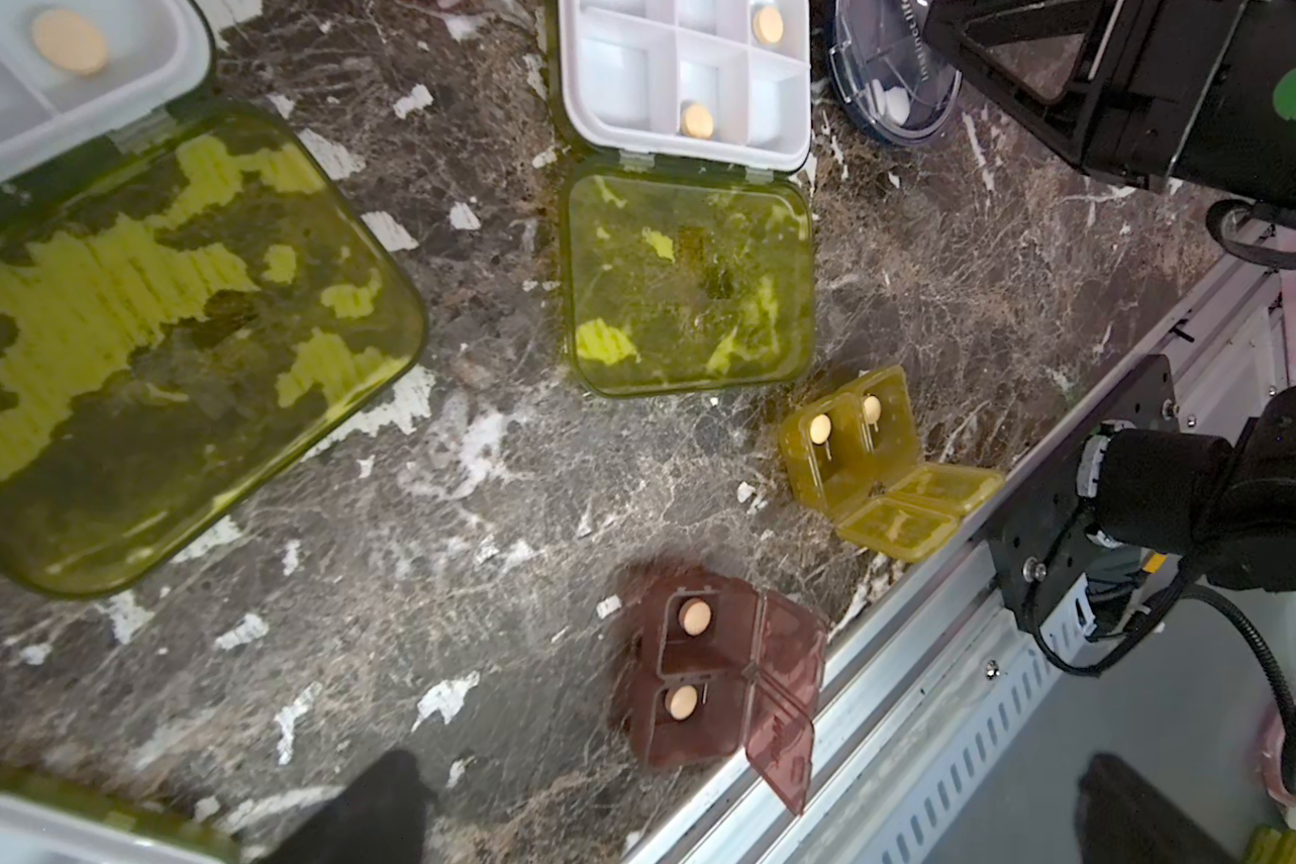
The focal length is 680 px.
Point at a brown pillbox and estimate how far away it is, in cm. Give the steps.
Position in the image: (691, 671)
Edge pixels: (618, 650), (816, 709)
Size in pixels = sqrt((816 - 618)^2 + (709 - 650)^2) = 207 px
Real size: about 7.2 cm
Distance = focal length * real size / size in pixels = 680 * 7.2 / 207 = 23.7 cm
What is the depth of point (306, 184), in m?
0.173
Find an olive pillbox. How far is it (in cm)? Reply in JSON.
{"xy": [851, 440], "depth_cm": 26.9}
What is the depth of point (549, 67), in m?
0.207
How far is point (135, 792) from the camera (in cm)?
16.1
